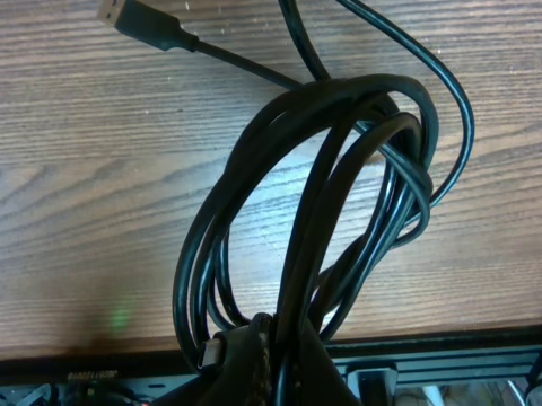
In this picture, how far from the camera is the point at [149, 84]?
20.1 centimeters
Please tell me the depth of the point at [120, 94] as seen from the camera.
20.5 centimeters
how far away is the point at [42, 46] from the camera in this shot
19.1 centimeters
Can you estimate how far the point at [523, 236] is from the point at [120, 94]?
28.7 centimeters
Depth estimate for the point at [36, 99], please.
20.8 centimeters
Estimate how far the point at [36, 99] lies from the point at [42, 46] in the physical scene.
3.1 centimeters
What is the distance between the camera and the point at [218, 89]?
20.2 centimeters
